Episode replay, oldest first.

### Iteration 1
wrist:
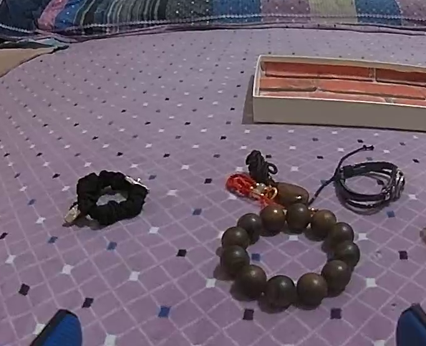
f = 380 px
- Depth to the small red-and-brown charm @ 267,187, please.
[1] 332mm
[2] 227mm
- [1]
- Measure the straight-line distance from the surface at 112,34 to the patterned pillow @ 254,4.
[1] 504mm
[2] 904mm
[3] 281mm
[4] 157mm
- [1]
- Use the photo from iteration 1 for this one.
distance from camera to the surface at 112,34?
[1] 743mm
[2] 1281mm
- [2]

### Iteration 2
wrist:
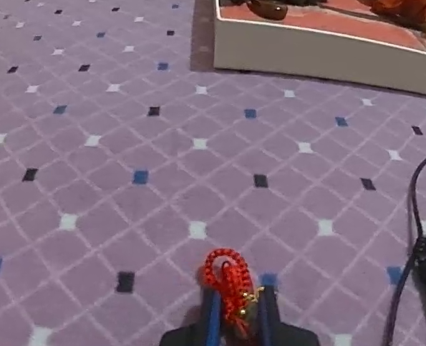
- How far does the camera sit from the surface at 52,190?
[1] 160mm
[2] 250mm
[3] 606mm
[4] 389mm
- [1]
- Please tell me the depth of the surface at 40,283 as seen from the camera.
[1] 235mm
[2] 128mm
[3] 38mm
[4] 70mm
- [2]
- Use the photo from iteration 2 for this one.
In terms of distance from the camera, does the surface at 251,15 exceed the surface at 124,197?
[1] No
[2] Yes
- [2]

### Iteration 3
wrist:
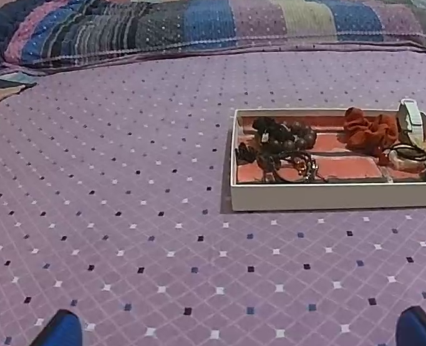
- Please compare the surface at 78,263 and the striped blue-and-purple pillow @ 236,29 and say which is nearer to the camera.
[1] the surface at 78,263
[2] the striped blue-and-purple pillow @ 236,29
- [1]

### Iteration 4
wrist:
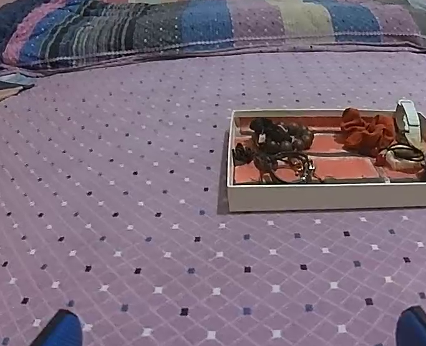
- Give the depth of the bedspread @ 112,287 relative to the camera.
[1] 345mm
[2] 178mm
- [1]
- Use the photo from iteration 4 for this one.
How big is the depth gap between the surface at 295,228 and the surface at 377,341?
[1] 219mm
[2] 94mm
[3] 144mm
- [3]
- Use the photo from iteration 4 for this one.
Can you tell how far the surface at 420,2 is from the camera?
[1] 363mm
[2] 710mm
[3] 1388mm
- [3]
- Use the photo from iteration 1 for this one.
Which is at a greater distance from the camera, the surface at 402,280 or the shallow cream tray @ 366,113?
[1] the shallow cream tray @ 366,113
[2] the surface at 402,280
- [1]
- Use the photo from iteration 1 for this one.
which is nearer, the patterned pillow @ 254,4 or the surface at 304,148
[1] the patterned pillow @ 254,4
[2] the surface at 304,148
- [2]
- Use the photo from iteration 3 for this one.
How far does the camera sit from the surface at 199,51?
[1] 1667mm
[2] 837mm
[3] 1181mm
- [3]
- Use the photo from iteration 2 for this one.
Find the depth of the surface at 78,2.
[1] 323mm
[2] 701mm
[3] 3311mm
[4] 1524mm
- [1]
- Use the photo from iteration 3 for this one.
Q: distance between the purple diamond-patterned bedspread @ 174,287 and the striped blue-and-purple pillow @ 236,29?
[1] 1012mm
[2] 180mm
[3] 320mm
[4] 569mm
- [1]
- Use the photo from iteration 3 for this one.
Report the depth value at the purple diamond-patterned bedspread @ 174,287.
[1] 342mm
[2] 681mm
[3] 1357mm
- [1]
